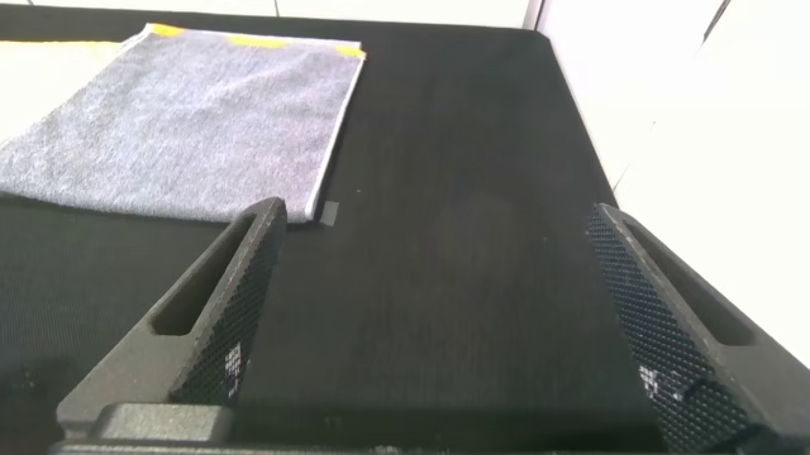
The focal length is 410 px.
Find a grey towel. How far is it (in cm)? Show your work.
Position in the image: (177, 120)
Edges: (52, 111), (336, 136)
Apparent size = √((336 - 52)² + (136 - 111)²) = 285 px
True size ≈ 32.7 cm
Depth = focal length × true size / apparent size = 410 × 32.7 / 285 = 47.0 cm
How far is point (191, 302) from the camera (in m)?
0.088
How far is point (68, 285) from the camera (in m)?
0.336
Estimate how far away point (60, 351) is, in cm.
29.9
